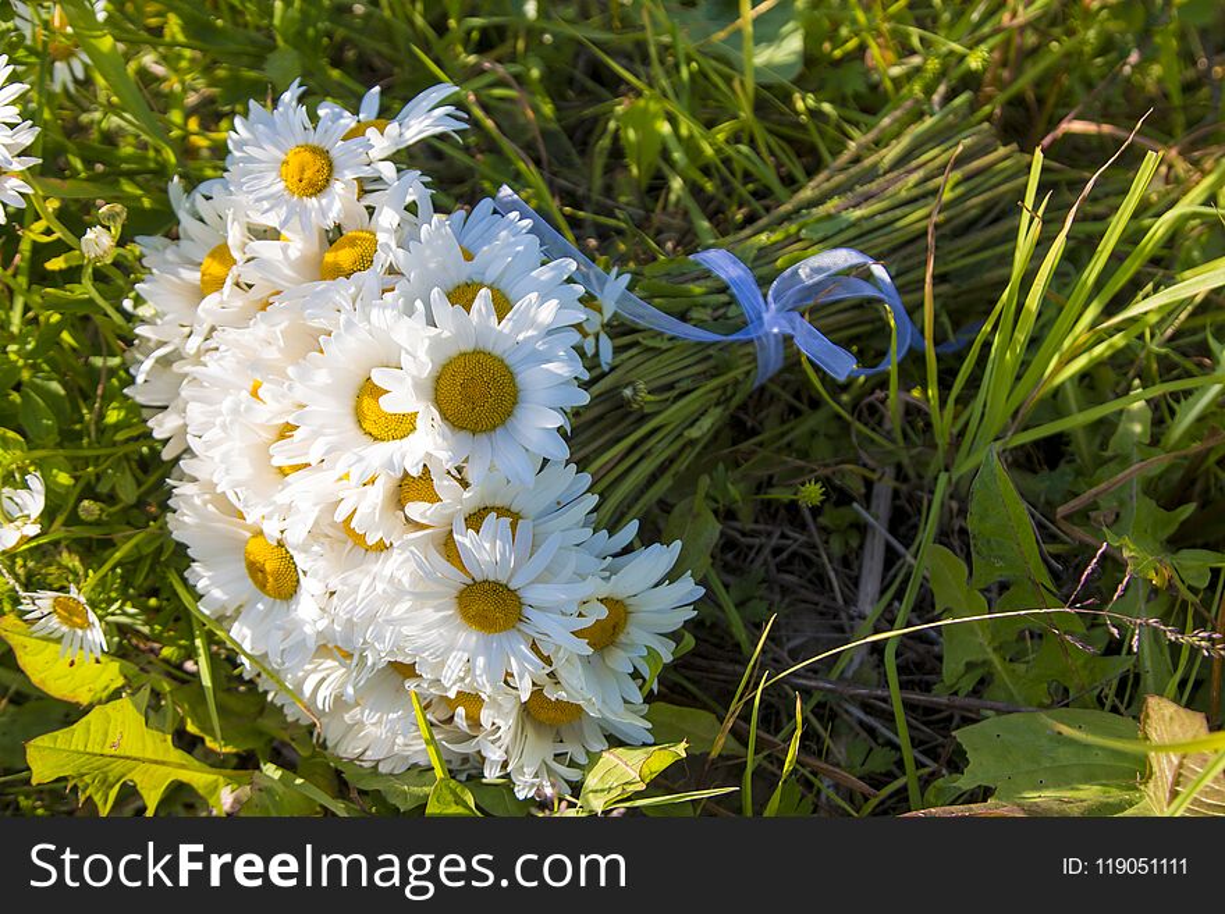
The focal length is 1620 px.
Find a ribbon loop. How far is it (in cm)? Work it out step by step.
Location: (753, 303)
Endpoints: (494, 203), (958, 341)
Apparent span = √((958 − 494)² + (341 − 203)²) = 484 px
True span ≈ 16.2 cm
Distance = focal length × true span ÷ apparent span = 1620 × 16.2 ÷ 484 = 54.2 cm
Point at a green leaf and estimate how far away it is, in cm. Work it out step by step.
Location: (123, 760)
Endpoints: (25, 746), (248, 779)
Apparent span = √((248 − 25)² + (779 − 746)²) = 225 px
True span ≈ 7.2 cm
Distance = focal length × true span ÷ apparent span = 1620 × 7.2 ÷ 225 = 51.8 cm
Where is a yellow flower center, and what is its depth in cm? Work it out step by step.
Location: (476, 391)
Endpoints: (435, 381), (518, 401)
Apparent span = √((518 − 435)² + (401 − 381)²) = 85 px
True span ≈ 2.4 cm
Distance = focal length × true span ÷ apparent span = 1620 × 2.4 ÷ 85 = 45.7 cm
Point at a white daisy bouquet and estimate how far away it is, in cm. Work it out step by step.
Location: (396, 457)
Endpoints: (240, 117), (546, 785)
Apparent span = √((546 − 240)² + (785 − 117)²) = 735 px
True span ≈ 21.8 cm
Distance = focal length × true span ÷ apparent span = 1620 × 21.8 ÷ 735 = 48.0 cm
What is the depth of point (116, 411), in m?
0.55
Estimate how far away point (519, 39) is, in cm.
65.0
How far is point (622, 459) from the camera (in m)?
0.54
